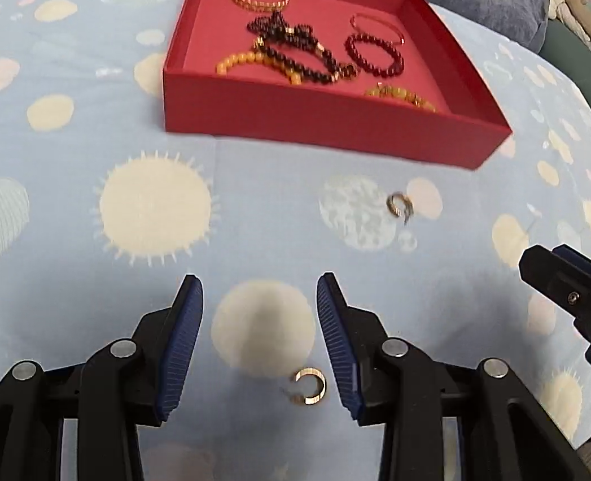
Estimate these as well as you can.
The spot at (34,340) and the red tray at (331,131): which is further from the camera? the red tray at (331,131)
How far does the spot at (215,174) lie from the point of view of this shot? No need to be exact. ~19 centimeters
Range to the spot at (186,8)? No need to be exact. ~19 centimeters
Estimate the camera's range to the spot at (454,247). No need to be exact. ~22 centimeters
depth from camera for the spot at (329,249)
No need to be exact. ~19 centimeters
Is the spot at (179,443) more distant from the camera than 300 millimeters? no
